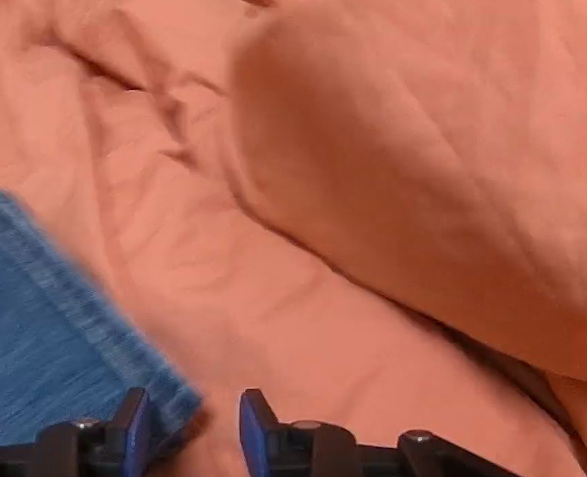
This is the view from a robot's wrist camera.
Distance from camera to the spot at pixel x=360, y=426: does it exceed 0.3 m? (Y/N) N
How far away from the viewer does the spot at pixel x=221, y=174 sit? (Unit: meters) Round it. Depth: 0.24 m.
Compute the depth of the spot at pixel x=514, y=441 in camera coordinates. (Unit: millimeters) The camera is 150 mm from the spot at pixel x=514, y=441.
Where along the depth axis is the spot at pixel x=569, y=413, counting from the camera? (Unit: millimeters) I'd estimate 149 mm.
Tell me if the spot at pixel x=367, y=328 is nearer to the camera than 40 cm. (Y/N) Y
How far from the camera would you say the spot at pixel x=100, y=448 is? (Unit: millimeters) Roughly 87 mm from the viewpoint.
